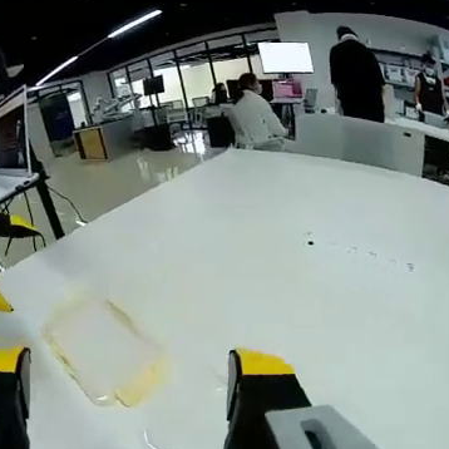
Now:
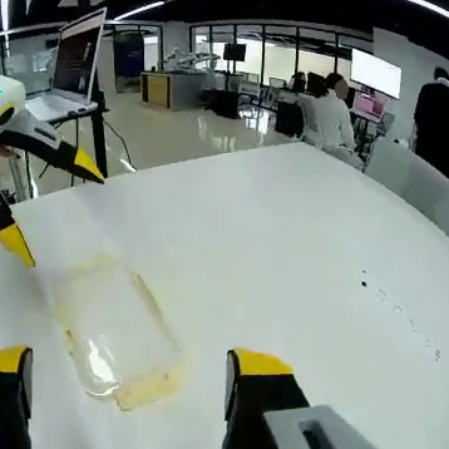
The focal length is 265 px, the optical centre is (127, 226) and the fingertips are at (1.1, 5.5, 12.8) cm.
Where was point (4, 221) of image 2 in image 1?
out of view
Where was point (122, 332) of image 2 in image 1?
[107, 348]
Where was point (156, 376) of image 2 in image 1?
[144, 373]
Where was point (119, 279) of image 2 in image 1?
[95, 310]
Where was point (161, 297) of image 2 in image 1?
[133, 313]
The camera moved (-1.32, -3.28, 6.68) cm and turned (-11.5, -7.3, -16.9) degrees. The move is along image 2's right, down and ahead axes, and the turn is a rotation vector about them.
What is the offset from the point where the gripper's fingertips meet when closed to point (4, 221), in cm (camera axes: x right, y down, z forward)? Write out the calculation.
In image 1: out of view, so can't triangulate
Depth ~ 23.9 cm
Right of the camera ~ -12.0 cm
Down from the camera ~ -0.5 cm
From the fingertips = (right, down, depth) - fingertips = (-12.0, -0.5, 23.9) - (1.1, 5.5, 12.8) = (-13.1, -6.0, 11.1) cm
Between the fingers? no
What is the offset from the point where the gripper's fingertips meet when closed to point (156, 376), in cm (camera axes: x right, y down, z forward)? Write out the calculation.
In image 1: (144, 373)
Lens distortion: large, but it mostly cancels out here
With the camera's turn undone = (144, 373) rotated by (11.5, 7.3, 16.9) degrees = (142, 314)
Shift in y = 314 - 376 = -62 px
Pixels from centre = 314 - 226 = 88 px
Depth = (focal length * move down - pixels from centre * move ahead) / shift = (265 * (-3.28) - 88 * 6.68) / (-62) = (-869.2 - 587.84) / (-62) = -1457.04 / (-62) = 23.5 cm
Right of the camera ~ 2.9 cm
Down from the camera ~ 15.1 cm
From the fingertips = (right, down, depth) - fingertips = (2.9, 15.1, 23.5) - (1.1, 5.5, 12.8) = (1.8, 9.6, 10.7) cm
Between the fingers? no
